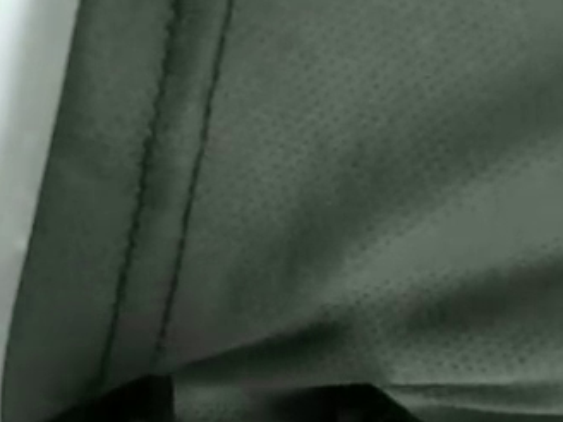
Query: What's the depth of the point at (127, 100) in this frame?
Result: 4.6 inches
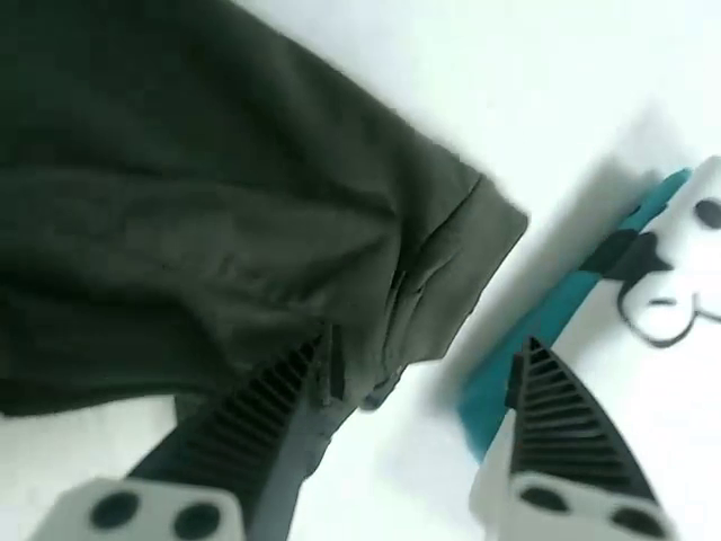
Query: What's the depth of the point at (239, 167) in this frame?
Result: 6.2 inches
